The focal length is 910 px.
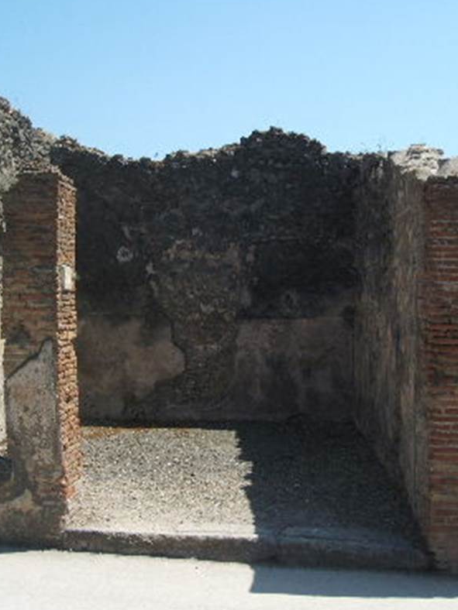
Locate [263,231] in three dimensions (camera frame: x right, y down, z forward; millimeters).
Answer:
(399, -868, 10689)

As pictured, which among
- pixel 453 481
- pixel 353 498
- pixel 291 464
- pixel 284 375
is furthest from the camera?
pixel 284 375

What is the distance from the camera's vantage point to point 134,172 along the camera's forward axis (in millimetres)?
10862

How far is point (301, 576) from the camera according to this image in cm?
539

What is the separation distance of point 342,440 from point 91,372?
3.20 metres

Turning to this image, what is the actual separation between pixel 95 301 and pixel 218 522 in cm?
527

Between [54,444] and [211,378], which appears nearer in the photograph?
[54,444]

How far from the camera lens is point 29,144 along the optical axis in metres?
10.0

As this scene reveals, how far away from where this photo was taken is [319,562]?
18.3 feet

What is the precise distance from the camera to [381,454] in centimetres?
805

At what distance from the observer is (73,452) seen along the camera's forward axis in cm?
610

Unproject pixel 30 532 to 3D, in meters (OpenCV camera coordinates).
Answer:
(-1.27, 1.46, 5.87)

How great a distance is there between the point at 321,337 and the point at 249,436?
65.8 inches

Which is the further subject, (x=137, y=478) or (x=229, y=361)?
(x=229, y=361)

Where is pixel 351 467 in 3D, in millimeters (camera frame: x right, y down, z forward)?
(1051, 1394, 7929)

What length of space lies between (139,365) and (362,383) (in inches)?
107

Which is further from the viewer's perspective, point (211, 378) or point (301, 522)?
point (211, 378)

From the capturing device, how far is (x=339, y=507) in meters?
6.49

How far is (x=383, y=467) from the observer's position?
7.76 meters

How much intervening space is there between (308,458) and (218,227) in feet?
11.2

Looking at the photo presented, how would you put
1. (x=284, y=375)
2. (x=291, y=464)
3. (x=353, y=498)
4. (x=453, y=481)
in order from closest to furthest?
(x=453, y=481)
(x=353, y=498)
(x=291, y=464)
(x=284, y=375)

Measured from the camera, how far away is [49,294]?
5821 millimetres

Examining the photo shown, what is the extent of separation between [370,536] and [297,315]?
5.02 metres
